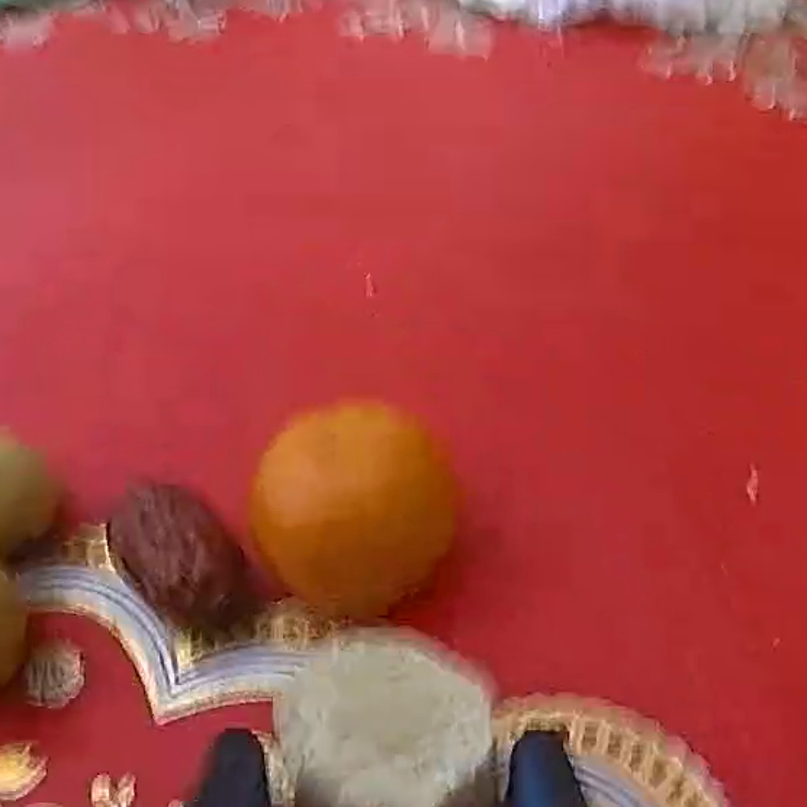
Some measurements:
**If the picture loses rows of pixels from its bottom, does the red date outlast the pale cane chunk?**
yes

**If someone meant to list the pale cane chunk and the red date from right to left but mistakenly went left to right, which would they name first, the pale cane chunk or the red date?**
the red date

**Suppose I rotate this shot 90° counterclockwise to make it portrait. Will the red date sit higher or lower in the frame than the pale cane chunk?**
lower

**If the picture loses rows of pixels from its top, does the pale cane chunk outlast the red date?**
yes

